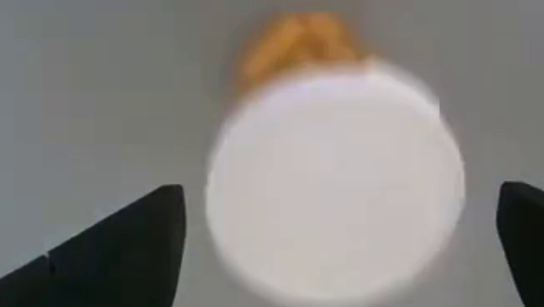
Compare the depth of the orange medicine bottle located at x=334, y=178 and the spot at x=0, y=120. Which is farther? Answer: the spot at x=0, y=120
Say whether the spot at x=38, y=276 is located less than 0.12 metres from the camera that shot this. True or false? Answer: true
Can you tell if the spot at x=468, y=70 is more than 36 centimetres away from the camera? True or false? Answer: false
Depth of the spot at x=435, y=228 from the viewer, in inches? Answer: 3.9 inches
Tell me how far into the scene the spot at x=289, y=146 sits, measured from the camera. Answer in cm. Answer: 9.5 centimetres
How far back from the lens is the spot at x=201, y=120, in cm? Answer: 15.6 centimetres
